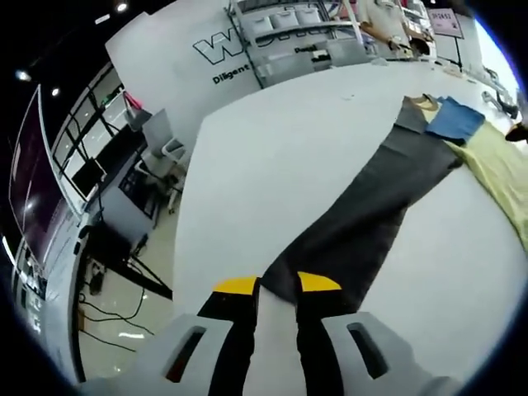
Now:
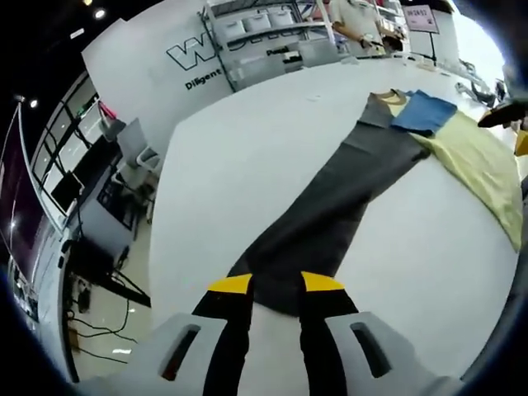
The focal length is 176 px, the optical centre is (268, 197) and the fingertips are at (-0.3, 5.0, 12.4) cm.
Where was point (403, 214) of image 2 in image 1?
[439, 222]
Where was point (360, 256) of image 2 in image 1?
[398, 260]
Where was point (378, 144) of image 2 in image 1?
[415, 149]
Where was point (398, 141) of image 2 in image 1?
[433, 147]
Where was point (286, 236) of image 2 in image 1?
[332, 234]
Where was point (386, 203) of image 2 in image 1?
[423, 209]
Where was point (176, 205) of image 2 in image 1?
[203, 200]
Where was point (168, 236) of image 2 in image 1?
[195, 231]
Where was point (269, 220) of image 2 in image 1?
[310, 219]
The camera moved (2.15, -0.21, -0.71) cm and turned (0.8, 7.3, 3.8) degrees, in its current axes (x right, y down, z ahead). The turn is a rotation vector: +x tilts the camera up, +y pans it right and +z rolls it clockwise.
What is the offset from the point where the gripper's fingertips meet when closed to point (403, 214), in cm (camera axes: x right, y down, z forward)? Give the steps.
Match in image 1: (439, 222)
Lens distortion: too large to triangulate
Depth ≈ 14.5 cm
Right of the camera ≈ 14.4 cm
Down from the camera ≈ 1.8 cm
From the fingertips = (right, down, depth) - fingertips = (14.4, 1.8, 14.5) - (-0.3, 5.0, 12.4) = (14.7, -3.2, 2.1) cm
If I closed now, would that point be between the fingertips? no
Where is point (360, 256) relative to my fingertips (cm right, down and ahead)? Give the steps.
Match in image 1: (398, 260)
Lens distortion: too large to triangulate
Depth ≈ 13.9 cm
Right of the camera ≈ 8.4 cm
Down from the camera ≈ 5.4 cm
From the fingertips = (right, down, depth) - fingertips = (8.4, 5.4, 13.9) - (-0.3, 5.0, 12.4) = (8.7, 0.4, 1.5) cm
If I closed now, would that point be between the fingertips? no
